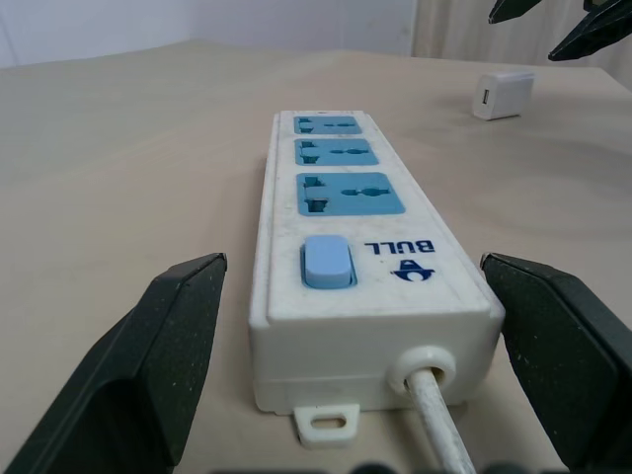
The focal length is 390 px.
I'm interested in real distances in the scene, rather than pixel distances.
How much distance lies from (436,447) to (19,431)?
103 mm

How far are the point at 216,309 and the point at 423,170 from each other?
17.5 cm

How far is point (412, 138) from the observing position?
28.0 centimetres

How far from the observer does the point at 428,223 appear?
4.65 inches

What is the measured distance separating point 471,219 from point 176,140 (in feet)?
0.684

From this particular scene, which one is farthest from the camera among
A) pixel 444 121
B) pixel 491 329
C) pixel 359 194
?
pixel 444 121

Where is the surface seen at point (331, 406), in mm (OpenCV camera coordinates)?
(4, 43, 99)

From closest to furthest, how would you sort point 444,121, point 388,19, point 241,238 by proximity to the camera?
point 241,238, point 444,121, point 388,19

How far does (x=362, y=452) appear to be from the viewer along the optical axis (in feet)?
0.312

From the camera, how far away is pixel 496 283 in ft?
0.319

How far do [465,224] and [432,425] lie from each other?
12.4 centimetres

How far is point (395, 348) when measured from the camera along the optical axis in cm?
9.1

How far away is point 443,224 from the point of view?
11.7 centimetres

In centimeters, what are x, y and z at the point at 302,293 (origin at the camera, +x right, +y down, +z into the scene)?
(-0.3, 1.3, 9.1)

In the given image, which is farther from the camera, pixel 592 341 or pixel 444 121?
pixel 444 121

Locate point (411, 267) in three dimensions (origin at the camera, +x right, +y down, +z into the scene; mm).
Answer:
(24, 7, 99)

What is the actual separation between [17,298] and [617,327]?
0.176 metres

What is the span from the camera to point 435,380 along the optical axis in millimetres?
94

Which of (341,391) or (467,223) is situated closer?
(341,391)

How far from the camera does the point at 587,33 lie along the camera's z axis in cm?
22.5

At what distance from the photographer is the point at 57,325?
5.07 inches

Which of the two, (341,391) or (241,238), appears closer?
(341,391)

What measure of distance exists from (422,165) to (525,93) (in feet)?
0.511
